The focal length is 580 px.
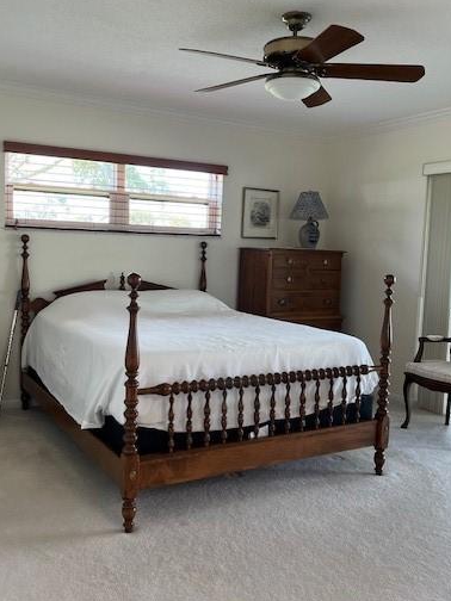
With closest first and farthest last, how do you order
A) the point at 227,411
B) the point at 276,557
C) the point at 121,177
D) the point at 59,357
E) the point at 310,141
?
1. the point at 276,557
2. the point at 227,411
3. the point at 59,357
4. the point at 121,177
5. the point at 310,141

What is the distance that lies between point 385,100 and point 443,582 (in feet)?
11.1

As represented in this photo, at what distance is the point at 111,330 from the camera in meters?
3.47

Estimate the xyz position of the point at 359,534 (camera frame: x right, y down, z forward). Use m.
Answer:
(0.63, 1.10, 2.72)

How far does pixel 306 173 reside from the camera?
19.1 feet

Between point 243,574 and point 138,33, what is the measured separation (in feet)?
9.05

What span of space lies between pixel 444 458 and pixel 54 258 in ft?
10.5

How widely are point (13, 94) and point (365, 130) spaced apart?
315 cm

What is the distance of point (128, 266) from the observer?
4.87 meters

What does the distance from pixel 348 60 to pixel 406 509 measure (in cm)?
261

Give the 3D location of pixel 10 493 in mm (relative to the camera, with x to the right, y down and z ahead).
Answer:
(-1132, 1013, 2994)

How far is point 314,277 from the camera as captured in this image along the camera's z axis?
5.39 metres

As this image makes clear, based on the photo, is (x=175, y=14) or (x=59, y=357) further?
(x=59, y=357)

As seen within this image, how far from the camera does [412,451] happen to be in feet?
12.7

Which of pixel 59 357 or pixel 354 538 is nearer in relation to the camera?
pixel 354 538

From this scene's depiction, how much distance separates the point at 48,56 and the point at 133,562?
9.70 feet

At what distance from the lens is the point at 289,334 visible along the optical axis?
356cm

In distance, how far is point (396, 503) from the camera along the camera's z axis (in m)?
3.06

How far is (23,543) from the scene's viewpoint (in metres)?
2.50

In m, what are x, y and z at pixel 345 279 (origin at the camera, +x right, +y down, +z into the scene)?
(1.21, -0.21, 5.87)

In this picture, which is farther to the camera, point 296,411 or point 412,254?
point 412,254

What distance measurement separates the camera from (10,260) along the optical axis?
173 inches

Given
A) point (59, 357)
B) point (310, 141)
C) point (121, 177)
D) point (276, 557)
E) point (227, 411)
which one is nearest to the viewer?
point (276, 557)
